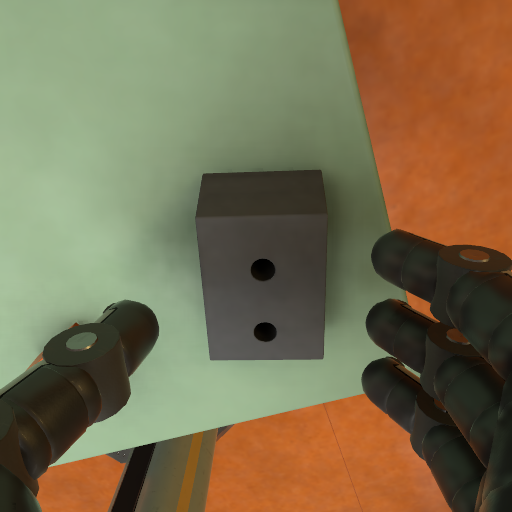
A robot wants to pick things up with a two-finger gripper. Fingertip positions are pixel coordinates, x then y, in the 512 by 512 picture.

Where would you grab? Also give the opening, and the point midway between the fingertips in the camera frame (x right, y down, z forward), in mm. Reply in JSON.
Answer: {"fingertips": [[183, 265], [349, 260]], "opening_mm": 70, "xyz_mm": [4, 3, 176]}

